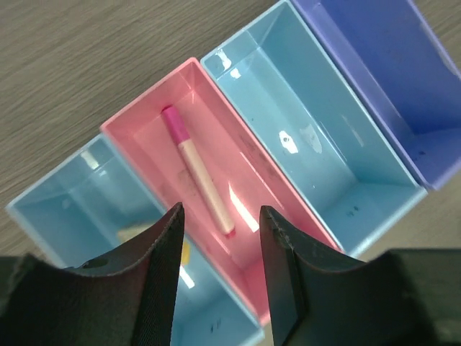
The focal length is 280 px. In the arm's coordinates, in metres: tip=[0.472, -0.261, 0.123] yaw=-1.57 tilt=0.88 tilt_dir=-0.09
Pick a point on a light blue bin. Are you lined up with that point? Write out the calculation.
Light blue bin: at (272, 70)
Where the gripper would land if it went straight down: (213, 195)
Gap right in the picture ≈ 0.053 m
Gap up in the picture ≈ 0.111 m
Picture right, in the arm's axes = (cos(yaw), sin(yaw)) = (cos(-1.57), sin(-1.57)) = (0.001, -1.000)
Picture up, in the arm's axes = (-sin(yaw), cos(yaw)) = (1.000, 0.001)
Move = gap right × picture right + gap up × picture up = 0.053 × (0.001, -1.000) + 0.111 × (1.000, 0.001) = (0.111, -0.053) m
Target = tip + move = (0.472, -0.261) + (0.111, -0.053) = (0.583, -0.314) m
Distance to move = √(0.111² + (-0.053)²) = 0.123 m
Lined up (within 0.02 m)? 0.123 ≥ 0.02, so no
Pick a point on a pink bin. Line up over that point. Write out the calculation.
Pink bin: at (248, 179)
Where the gripper would land if it went straight down: (213, 195)
Gap right in the picture ≈ 0.031 m
Gap up in the picture ≈ 0.013 m
Picture right, in the arm's axes = (cos(yaw), sin(yaw)) = (cos(-1.57), sin(-1.57)) = (0.001, -1.000)
Picture up, in the arm's axes = (-sin(yaw), cos(yaw)) = (1.000, 0.001)
Move = gap right × picture right + gap up × picture up = 0.031 × (0.001, -1.000) + 0.013 × (1.000, 0.001) = (0.013, -0.031) m
Target = tip + move = (0.472, -0.261) + (0.013, -0.031) = (0.485, -0.292) m
Distance to move = √(0.013² + (-0.031)²) = 0.034 m
Lined up already (within 0.02 m)? 0.034 ≥ 0.02, so no
